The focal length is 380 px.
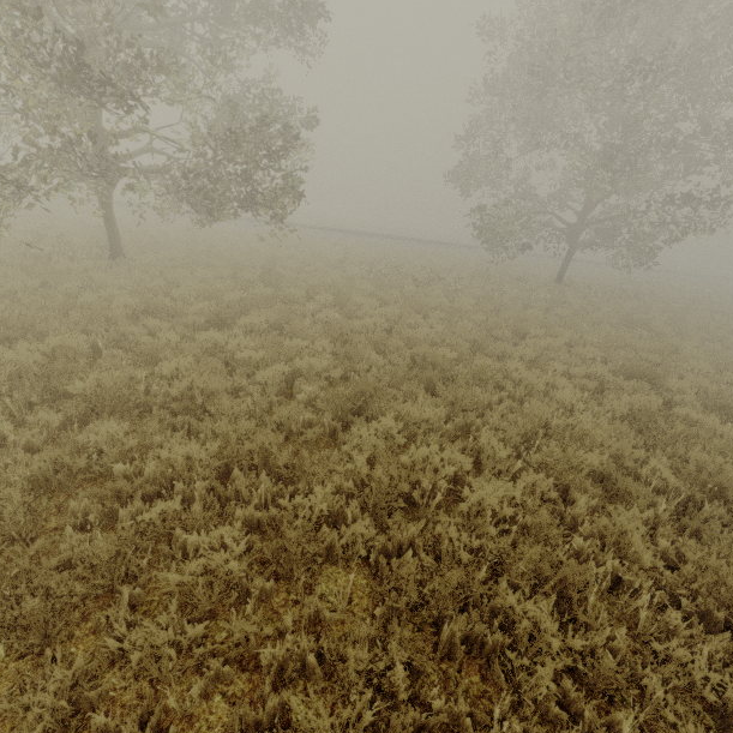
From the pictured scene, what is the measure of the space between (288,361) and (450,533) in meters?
4.92

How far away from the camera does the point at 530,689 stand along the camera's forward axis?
2.97 m

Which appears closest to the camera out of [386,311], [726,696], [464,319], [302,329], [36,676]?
[36,676]

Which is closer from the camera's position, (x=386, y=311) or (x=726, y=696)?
(x=726, y=696)

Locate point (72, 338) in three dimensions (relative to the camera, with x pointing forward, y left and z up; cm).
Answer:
(686, 526, 49)

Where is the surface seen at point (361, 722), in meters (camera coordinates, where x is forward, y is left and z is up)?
(2.49, 0.03, -2.34)

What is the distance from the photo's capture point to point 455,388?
693 cm

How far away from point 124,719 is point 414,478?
3.22 meters

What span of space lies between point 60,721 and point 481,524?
371cm

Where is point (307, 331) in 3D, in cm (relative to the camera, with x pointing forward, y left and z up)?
(937, 143, 85)

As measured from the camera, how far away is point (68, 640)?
116 inches

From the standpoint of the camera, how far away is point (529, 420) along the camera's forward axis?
247 inches

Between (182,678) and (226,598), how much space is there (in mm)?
654

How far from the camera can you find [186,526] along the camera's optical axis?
4074mm

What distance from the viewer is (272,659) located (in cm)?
286

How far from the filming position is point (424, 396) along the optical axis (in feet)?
23.4

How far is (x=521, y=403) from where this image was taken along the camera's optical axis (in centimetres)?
775

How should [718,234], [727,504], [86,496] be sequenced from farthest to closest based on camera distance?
1. [718,234]
2. [727,504]
3. [86,496]

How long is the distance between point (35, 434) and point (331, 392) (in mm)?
3825

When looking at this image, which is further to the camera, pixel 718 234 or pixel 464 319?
pixel 718 234

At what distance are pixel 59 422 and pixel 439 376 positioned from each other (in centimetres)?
620

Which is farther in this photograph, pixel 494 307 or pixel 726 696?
pixel 494 307

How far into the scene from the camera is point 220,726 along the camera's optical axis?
8.44 ft
